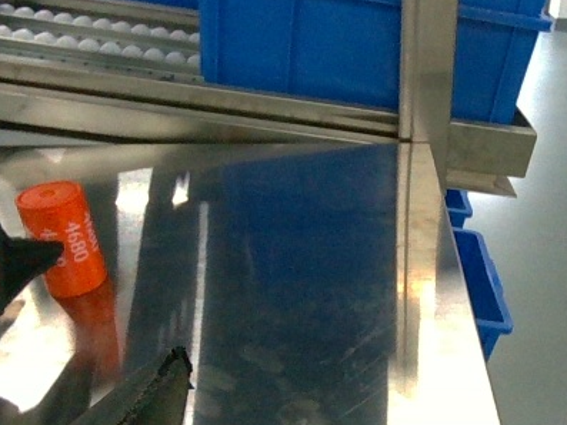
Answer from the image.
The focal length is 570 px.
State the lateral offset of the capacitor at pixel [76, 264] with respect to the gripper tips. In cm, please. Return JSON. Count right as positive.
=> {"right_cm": -24.2}
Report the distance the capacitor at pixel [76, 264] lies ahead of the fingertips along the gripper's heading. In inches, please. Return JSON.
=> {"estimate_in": 11.7}
